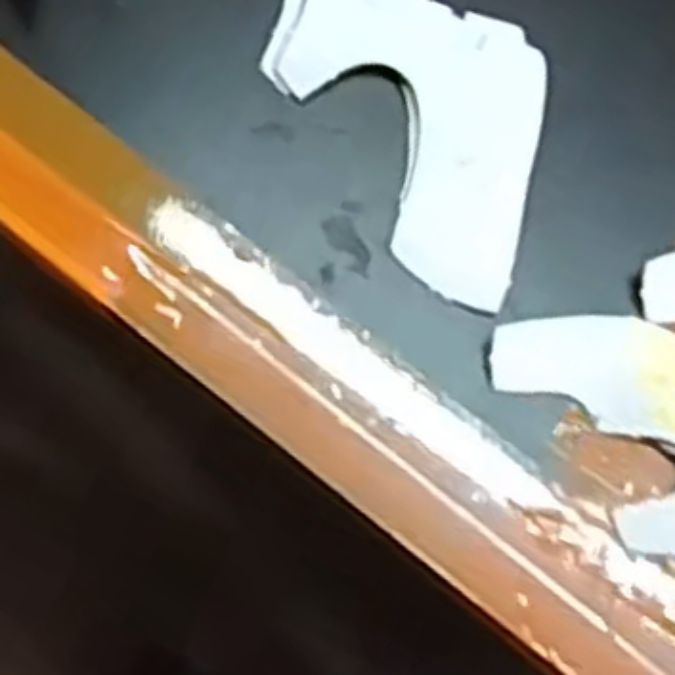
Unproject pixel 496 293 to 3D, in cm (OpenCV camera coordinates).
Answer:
(4.9, -1.4, 39.9)

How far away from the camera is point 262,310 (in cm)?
39.3

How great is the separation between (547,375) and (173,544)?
63.2 centimetres

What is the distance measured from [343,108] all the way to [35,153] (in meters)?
0.103

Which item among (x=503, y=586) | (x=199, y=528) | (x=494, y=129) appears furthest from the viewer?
(x=199, y=528)

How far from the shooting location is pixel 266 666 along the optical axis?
94.1 centimetres

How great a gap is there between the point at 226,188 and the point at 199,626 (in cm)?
62.2

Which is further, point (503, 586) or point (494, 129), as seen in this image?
point (494, 129)

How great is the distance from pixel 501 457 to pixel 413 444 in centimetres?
2.7

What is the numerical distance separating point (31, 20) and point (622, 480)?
0.788 ft

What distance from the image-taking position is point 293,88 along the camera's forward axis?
1.353 feet

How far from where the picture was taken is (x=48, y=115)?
40.3cm

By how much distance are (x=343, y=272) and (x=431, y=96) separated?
0.226ft

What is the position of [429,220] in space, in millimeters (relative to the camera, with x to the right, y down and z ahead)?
(29, -37, 403)

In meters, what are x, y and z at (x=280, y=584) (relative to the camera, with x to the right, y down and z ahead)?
(-0.044, 0.182, 0.950)

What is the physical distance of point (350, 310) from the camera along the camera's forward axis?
39.4 centimetres

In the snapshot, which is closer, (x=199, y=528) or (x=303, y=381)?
(x=303, y=381)

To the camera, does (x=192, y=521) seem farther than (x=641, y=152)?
Yes

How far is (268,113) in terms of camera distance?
1.350 feet

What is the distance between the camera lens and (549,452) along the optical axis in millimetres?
389

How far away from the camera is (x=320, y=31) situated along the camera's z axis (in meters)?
0.417

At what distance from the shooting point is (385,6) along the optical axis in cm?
42.3

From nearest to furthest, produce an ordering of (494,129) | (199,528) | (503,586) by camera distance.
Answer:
(503,586) → (494,129) → (199,528)
